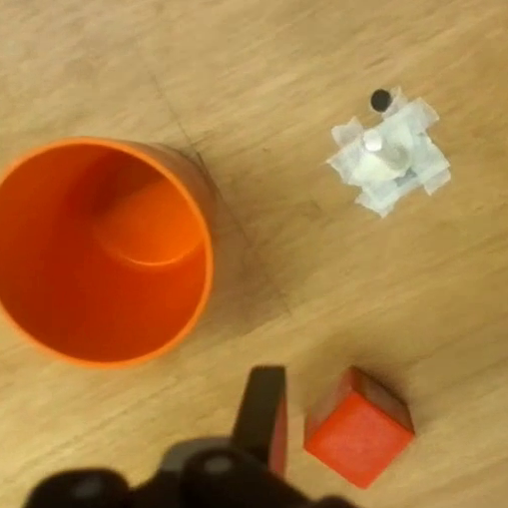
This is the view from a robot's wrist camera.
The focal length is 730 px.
For this image, determine the depth of the orange cup.
(A) 6 inches
(B) 12 inches
(C) 23 inches
=> (B) 12 inches
i wonder if the red block is wider than 3.1 inches
(A) No
(B) Yes
=> (A) No
Can you estimate how far the orange cup located at (x=97, y=261) is from the red block located at (x=359, y=429)?
(A) 5 inches
(B) 4 inches
=> (A) 5 inches
